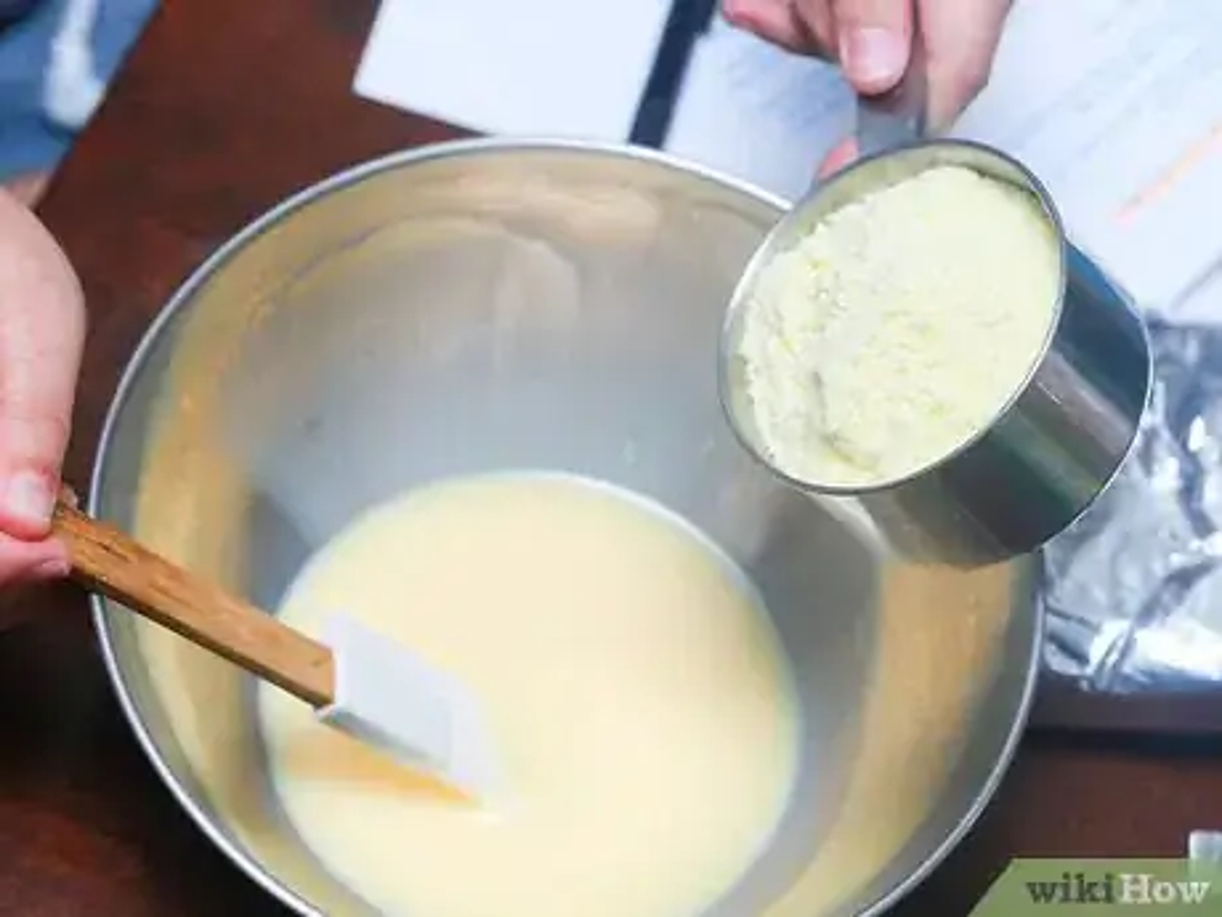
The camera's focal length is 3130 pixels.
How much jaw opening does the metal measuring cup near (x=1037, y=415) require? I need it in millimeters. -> About 97 mm, judging by the image.
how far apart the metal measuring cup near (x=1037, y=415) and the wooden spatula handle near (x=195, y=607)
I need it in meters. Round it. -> 0.22 m
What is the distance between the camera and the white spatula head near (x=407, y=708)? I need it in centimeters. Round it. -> Roughly 86 cm.
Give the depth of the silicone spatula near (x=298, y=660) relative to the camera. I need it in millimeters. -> Somewhere near 820 mm.
